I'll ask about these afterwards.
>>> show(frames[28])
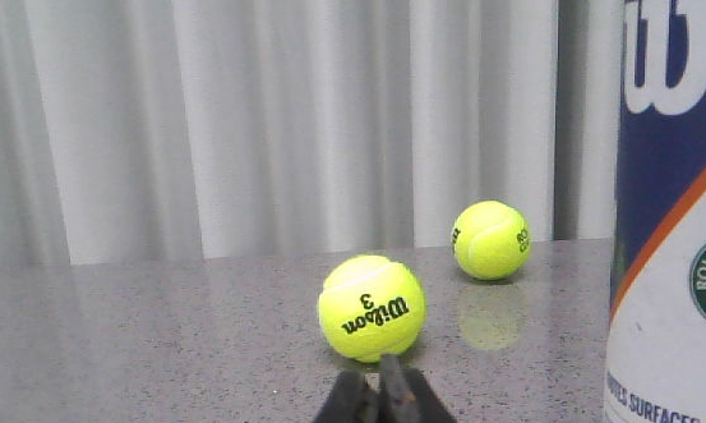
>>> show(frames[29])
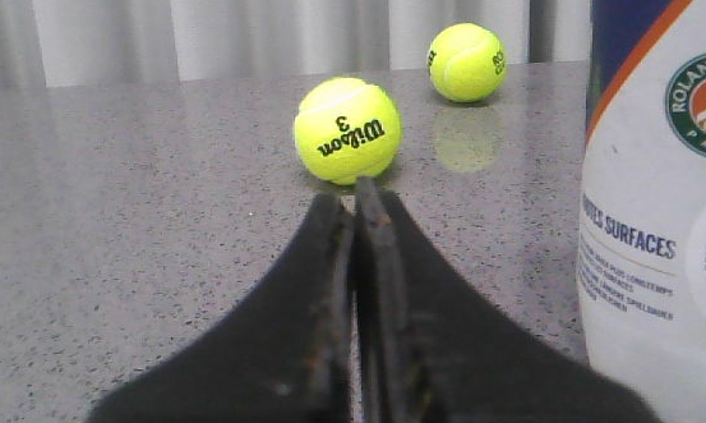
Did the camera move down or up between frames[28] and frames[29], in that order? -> down
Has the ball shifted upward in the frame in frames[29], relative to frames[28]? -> yes
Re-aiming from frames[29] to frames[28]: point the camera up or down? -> up
